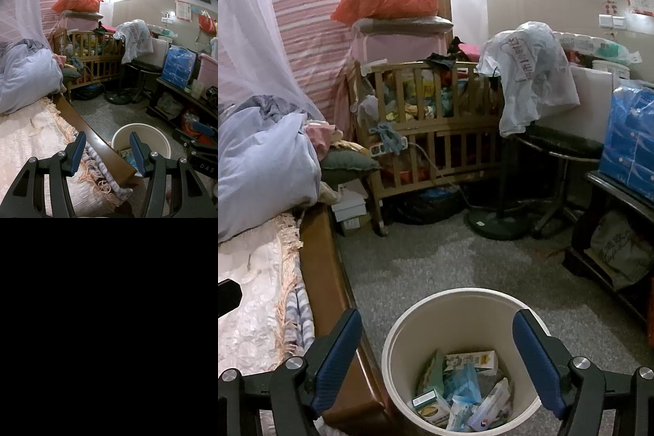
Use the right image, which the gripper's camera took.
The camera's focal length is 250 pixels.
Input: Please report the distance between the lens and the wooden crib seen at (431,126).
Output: Roughly 108.8 cm.
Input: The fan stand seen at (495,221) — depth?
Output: Roughly 122.6 cm from the viewpoint.
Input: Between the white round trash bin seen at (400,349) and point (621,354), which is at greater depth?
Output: I'd go with point (621,354).
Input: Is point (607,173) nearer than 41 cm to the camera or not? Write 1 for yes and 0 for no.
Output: 0
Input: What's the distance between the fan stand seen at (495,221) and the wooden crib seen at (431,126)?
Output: Straight line: 56.5 cm.
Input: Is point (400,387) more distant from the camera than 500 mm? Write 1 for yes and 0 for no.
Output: 0
